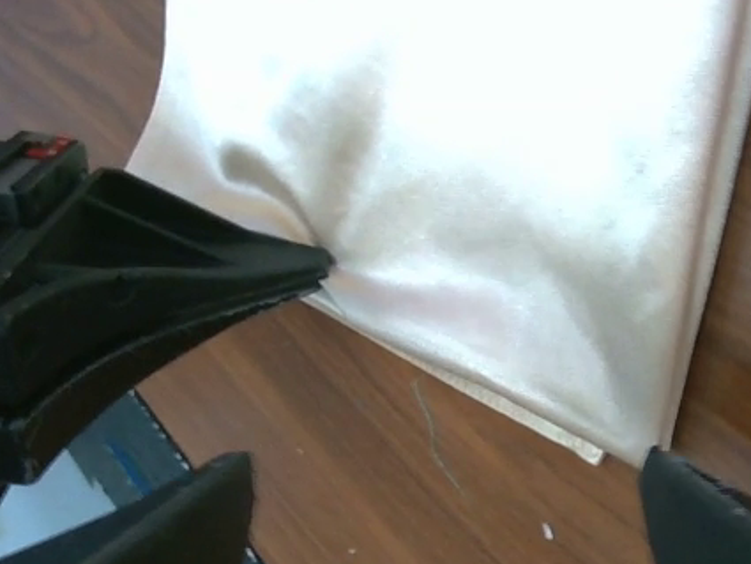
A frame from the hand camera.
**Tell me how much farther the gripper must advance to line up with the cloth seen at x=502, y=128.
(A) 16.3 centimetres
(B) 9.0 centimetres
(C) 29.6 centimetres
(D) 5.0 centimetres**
(B) 9.0 centimetres

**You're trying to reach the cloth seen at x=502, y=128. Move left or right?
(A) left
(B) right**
(B) right

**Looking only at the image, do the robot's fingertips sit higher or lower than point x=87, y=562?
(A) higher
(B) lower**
(A) higher

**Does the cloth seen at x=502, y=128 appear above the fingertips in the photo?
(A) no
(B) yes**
(B) yes

